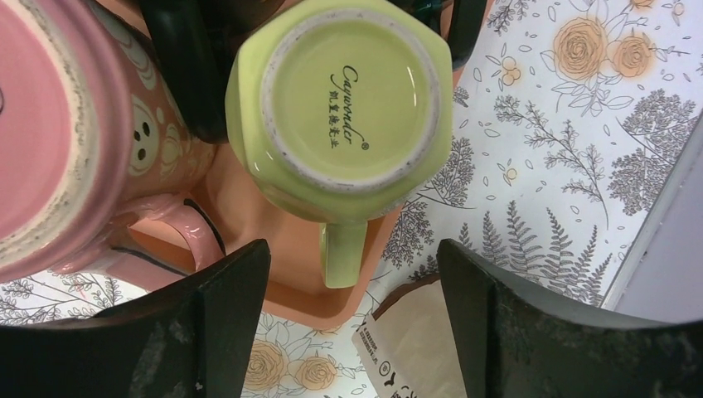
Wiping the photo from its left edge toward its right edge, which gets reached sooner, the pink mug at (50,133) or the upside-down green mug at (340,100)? the pink mug
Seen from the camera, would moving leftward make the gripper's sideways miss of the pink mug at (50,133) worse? no
